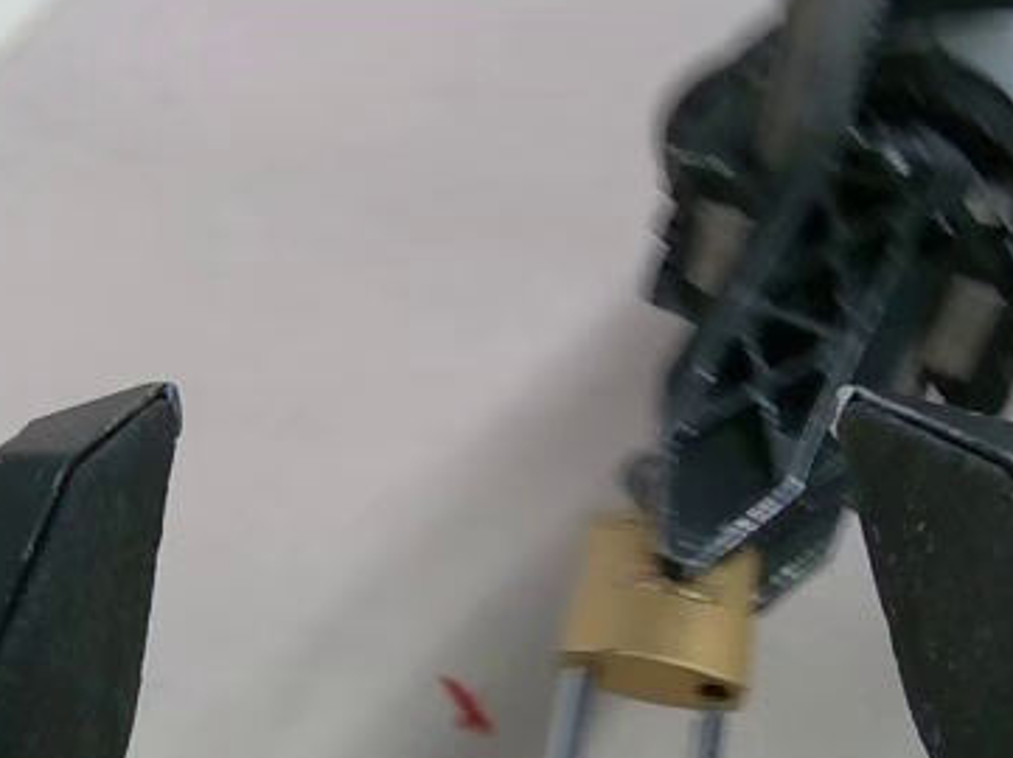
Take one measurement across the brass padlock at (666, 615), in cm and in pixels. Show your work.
Physical size ≈ 2.2 cm
Endpoints: (577, 592), (751, 637)
Size in pixels = √((751 - 577)² + (637 - 592)²) = 180 px
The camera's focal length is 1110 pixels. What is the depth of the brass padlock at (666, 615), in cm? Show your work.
Distance from the camera = focal length · physical size / size in pixels = 1110 · 2.2 / 180 = 13.6 cm
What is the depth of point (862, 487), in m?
0.102
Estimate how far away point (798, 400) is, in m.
0.145
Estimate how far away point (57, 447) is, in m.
0.081
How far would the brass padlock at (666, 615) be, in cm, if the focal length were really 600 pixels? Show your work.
Distance from the camera = focal length · physical size / size in pixels = 600 · 2.2 / 180 = 7.3 cm
